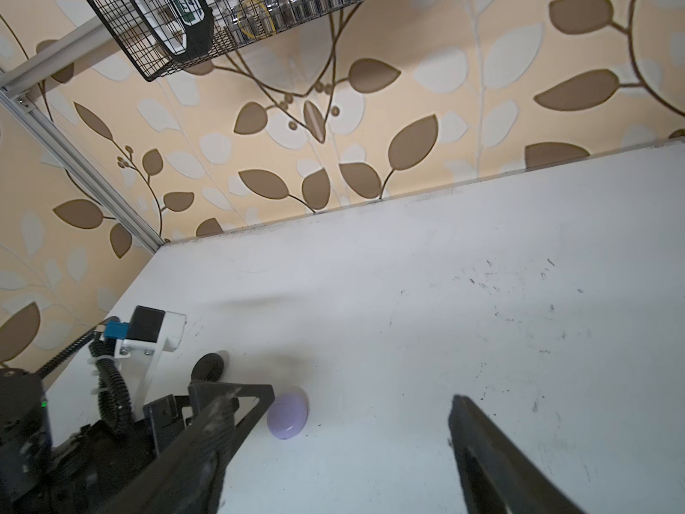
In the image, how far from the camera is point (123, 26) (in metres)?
0.329

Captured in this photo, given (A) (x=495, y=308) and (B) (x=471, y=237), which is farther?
(B) (x=471, y=237)

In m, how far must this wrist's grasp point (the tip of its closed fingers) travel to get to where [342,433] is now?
0.269

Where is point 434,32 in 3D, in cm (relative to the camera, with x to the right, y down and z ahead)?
(13.5, -31.0, 41.9)

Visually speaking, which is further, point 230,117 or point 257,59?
point 230,117

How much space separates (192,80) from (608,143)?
2.411 ft

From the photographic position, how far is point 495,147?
517mm

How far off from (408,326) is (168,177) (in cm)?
64.5

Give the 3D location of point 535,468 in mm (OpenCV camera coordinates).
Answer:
(42, 43, 64)

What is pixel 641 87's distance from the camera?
16.64 inches

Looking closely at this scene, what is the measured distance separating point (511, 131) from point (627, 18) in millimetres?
174

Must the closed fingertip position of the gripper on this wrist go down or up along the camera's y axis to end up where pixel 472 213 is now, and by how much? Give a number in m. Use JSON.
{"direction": "up", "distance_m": 0.116}

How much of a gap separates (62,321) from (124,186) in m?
0.325

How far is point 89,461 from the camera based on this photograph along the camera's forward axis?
0.212m

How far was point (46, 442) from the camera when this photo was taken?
0.184 m

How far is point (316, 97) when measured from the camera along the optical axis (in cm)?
50.6

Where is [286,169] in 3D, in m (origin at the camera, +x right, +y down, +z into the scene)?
(-0.120, -0.178, 0.616)

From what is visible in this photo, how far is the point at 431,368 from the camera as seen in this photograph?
0.341 metres

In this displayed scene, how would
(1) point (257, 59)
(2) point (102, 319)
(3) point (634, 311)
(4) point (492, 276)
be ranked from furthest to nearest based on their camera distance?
1. (2) point (102, 319)
2. (1) point (257, 59)
3. (4) point (492, 276)
4. (3) point (634, 311)

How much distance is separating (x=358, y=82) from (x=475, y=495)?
524 millimetres

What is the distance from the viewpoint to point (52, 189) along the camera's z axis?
0.653m

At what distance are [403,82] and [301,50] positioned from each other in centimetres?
17.5

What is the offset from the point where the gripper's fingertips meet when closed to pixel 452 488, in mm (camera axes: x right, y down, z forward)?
(101, 147, 171)

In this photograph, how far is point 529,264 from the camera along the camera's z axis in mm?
385

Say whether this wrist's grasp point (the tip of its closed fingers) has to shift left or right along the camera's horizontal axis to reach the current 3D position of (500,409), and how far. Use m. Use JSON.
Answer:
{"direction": "right", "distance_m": 0.159}

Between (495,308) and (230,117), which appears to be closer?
(495,308)

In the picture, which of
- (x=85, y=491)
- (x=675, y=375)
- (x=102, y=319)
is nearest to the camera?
(x=85, y=491)
